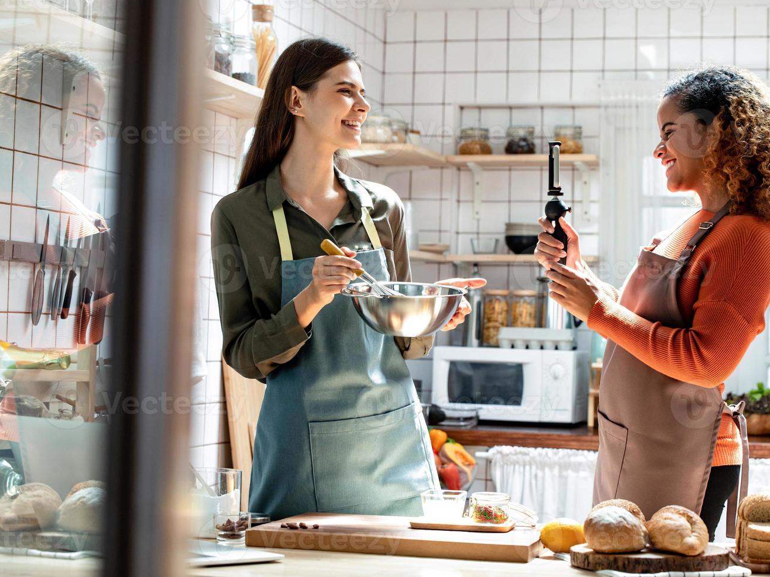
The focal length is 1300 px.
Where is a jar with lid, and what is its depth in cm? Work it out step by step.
Location: (264, 41)
Edge pixels: (263, 4), (264, 86)
Apparent span = sqrt((264 - 263)**2 + (86 - 4)**2) = 82 px
Real span ~ 24.2 cm
Distance = focal length * real span / apparent span = 1300 * 24.2 / 82 = 383.7 cm
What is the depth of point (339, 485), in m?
2.365
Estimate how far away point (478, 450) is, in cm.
470.1
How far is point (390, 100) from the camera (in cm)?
558.9
